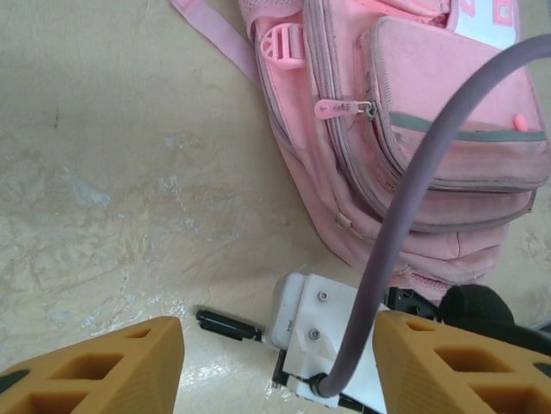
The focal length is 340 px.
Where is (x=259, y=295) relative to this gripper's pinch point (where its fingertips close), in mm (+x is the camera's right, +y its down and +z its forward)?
(-11, 39, 179)

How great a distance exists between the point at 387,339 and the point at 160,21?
0.269 meters

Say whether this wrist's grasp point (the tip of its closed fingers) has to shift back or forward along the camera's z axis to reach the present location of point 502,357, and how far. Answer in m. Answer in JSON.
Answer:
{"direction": "back", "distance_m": 0.029}

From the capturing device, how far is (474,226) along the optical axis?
298mm

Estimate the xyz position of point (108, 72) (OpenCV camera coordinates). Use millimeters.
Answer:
(-114, -92, 232)

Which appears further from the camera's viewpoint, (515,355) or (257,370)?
(257,370)

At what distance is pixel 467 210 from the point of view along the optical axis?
0.291 metres

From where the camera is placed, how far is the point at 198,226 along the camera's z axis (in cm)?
25.3

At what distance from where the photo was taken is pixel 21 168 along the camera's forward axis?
20.2cm

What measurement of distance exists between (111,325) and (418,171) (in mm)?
214

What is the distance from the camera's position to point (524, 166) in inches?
12.01

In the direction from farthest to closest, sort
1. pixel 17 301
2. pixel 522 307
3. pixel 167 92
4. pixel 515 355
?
pixel 522 307
pixel 167 92
pixel 17 301
pixel 515 355

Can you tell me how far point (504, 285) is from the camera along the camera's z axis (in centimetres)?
45.7

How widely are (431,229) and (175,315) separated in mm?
215

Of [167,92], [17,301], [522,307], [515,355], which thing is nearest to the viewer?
[515,355]

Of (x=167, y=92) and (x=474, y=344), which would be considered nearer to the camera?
(x=474, y=344)

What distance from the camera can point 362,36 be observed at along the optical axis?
25.6 cm

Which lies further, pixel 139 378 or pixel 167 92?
pixel 167 92

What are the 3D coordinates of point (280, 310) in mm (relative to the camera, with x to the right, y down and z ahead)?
(4, 54, 172)

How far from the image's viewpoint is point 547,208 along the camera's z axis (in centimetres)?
54.3

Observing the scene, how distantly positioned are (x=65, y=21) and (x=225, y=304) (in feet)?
0.743

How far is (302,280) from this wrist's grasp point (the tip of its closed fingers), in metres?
0.086

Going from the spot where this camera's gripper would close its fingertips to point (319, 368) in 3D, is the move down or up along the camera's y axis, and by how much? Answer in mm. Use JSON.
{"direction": "down", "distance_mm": 44}

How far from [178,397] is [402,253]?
0.200m

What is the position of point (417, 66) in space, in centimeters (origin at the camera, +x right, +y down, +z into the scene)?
(11.9, -11.2, 27.2)

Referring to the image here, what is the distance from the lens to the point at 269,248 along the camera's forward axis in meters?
0.281

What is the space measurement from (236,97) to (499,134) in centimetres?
23.9
